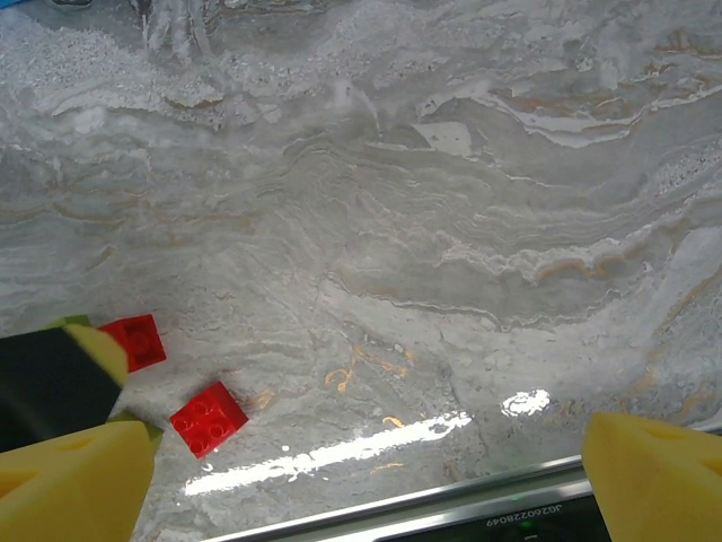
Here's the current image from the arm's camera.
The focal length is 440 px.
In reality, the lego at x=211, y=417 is 0.04 m wide.
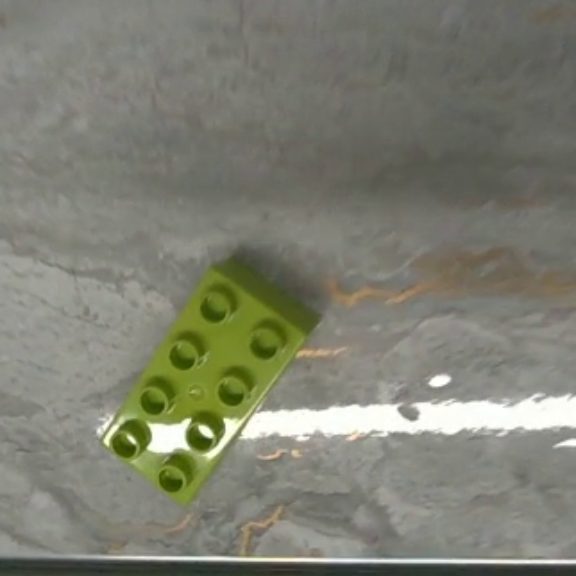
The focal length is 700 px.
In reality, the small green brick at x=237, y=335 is 0.03 m wide.
